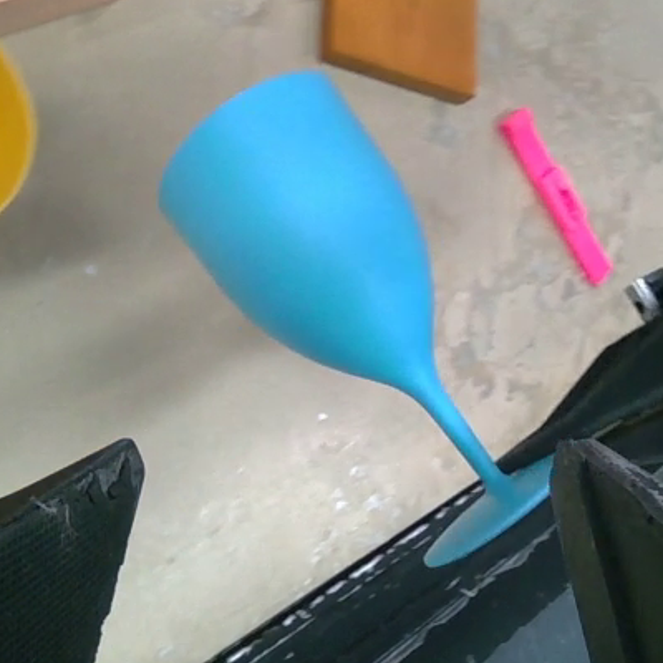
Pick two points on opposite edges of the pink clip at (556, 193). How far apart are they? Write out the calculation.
Real size ≈ 15.8 cm
Edges: (510, 113), (604, 276)
Apparent size = sqrt((604 - 510)^2 + (276 - 113)^2) = 188 px
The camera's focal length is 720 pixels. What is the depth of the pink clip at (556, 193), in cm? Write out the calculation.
Distance = focal length * real size / apparent size = 720 * 15.8 / 188 = 60.5 cm
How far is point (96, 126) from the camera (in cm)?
39.8
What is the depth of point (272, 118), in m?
0.242
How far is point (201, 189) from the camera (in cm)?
24.8
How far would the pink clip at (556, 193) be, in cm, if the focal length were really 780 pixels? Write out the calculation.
Distance = focal length * real size / apparent size = 780 * 15.8 / 188 = 65.6 cm
